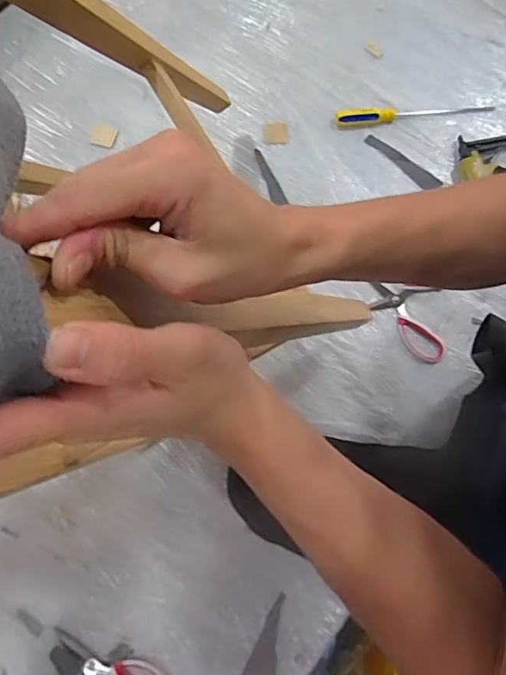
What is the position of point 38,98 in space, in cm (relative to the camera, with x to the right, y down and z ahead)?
(-42.1, -47.4, 99.1)

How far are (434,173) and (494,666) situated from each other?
780 millimetres

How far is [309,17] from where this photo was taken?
962mm

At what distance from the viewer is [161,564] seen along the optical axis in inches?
34.66

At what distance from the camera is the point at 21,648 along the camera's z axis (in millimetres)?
879

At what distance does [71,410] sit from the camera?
0.229 meters

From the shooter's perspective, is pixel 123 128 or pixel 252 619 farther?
pixel 123 128

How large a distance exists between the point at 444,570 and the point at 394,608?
0.119 feet

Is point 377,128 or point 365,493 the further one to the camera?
point 377,128

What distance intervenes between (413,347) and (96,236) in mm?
750

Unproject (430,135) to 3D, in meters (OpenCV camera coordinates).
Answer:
(0.337, -0.384, 0.917)

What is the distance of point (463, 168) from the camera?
0.876 meters

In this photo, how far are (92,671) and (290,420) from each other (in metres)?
0.725

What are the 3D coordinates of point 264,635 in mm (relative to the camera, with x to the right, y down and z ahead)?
(23, 402, 872)

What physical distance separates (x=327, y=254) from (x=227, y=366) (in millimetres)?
78

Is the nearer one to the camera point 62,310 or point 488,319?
point 62,310

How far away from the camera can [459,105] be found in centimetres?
91.8

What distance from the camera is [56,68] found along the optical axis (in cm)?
98.2

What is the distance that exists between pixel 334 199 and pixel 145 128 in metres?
0.390

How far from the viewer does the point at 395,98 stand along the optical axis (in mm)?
941

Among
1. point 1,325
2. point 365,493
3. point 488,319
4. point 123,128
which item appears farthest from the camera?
point 123,128

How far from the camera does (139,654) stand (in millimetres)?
872

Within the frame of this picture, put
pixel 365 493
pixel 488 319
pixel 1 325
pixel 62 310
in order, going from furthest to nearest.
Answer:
pixel 488 319
pixel 365 493
pixel 62 310
pixel 1 325
